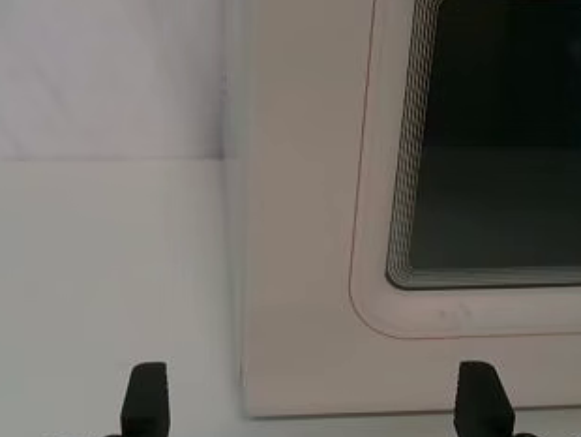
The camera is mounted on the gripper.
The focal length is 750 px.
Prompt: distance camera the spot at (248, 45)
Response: Roughly 24.0 cm from the viewpoint.

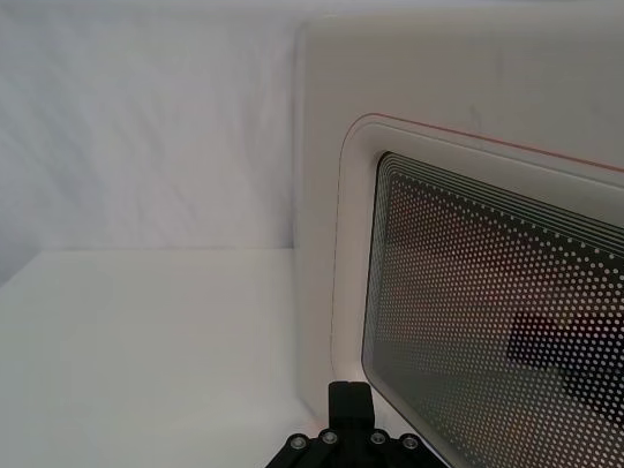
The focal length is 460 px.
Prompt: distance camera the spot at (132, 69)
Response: Roughly 48.2 cm from the viewpoint.

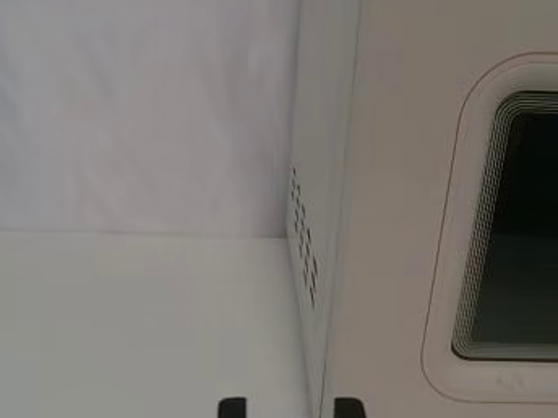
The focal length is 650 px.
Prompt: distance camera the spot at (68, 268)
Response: Roughly 50.7 cm from the viewpoint.

